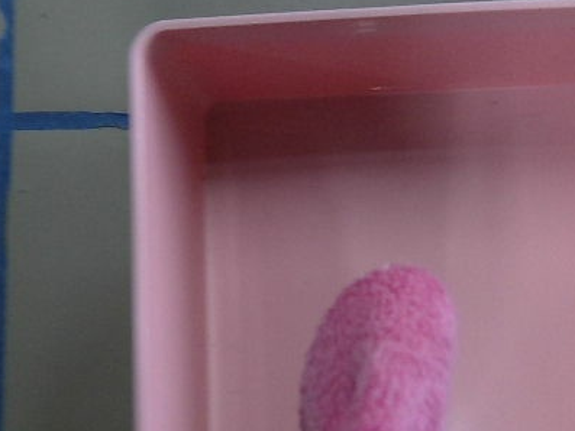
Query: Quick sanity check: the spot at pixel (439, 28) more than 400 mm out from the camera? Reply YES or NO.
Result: NO
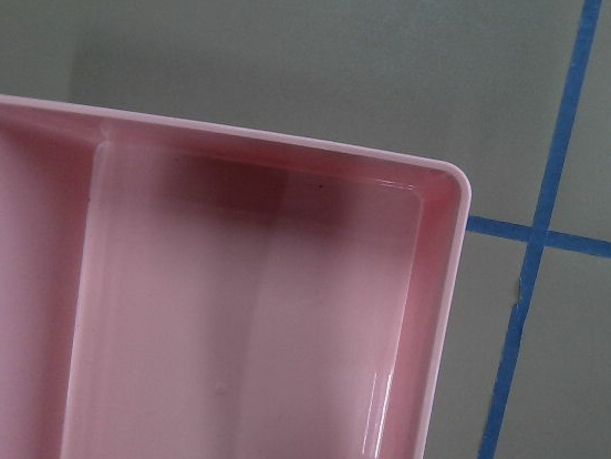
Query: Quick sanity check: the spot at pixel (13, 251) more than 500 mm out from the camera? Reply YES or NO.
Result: NO
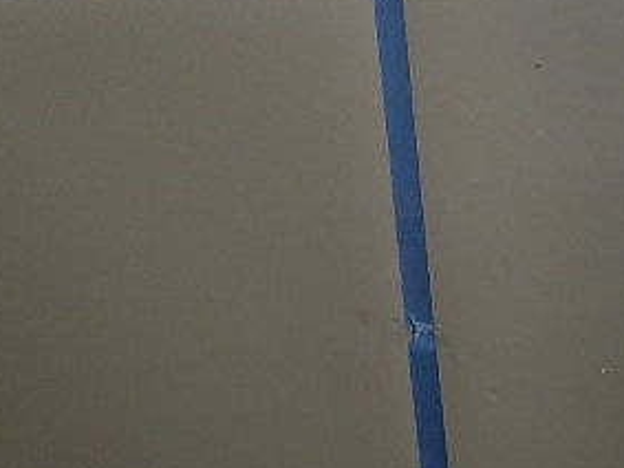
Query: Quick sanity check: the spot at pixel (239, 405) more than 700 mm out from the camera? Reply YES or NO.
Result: NO
